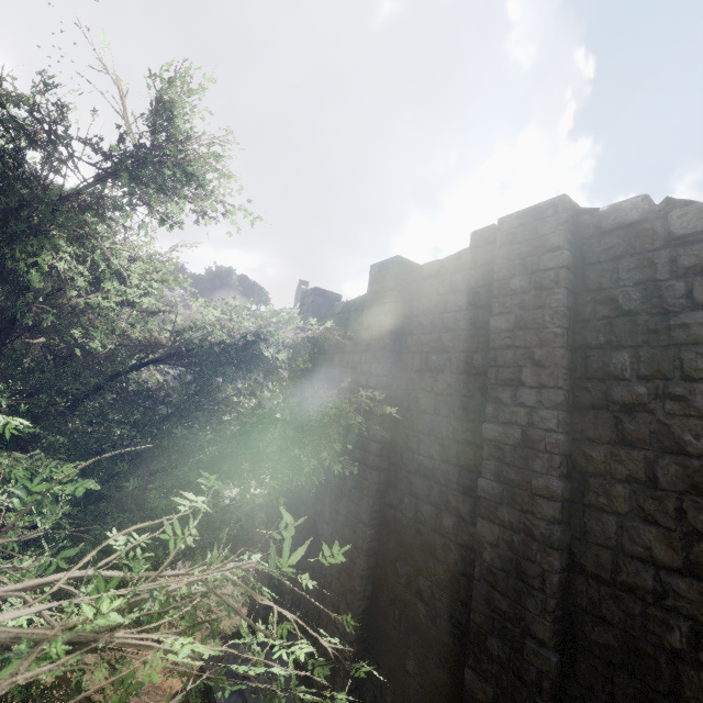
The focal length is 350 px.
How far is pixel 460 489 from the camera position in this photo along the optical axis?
23.0 ft

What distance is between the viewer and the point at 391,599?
26.0ft

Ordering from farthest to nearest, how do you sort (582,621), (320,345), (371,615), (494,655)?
(320,345), (371,615), (494,655), (582,621)

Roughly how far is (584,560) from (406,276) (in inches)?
279

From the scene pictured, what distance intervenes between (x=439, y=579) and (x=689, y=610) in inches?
153

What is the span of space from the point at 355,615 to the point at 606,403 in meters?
7.22

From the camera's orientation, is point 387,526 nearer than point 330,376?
Yes

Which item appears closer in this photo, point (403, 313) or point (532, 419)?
point (532, 419)

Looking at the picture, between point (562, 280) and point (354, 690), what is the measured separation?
9.92m

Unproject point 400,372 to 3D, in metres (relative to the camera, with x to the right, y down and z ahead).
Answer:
(1.27, 0.56, 9.14)

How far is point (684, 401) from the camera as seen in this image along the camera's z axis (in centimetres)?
454

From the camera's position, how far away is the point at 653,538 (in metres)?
4.54

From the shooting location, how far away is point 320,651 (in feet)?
29.6

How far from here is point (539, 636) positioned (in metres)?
5.03

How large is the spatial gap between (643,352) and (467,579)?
4.91 meters

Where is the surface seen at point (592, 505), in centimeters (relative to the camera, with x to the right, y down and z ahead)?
(353, 226, 514)

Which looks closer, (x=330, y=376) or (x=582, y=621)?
(x=582, y=621)

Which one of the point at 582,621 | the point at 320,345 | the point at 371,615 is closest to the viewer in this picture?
the point at 582,621

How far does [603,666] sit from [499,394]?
3845 mm

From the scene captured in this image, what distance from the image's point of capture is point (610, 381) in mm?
5258

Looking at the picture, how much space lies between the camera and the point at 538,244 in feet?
20.3

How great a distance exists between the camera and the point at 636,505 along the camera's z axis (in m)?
4.74

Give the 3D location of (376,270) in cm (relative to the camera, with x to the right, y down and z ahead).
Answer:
(72, -235, 1025)
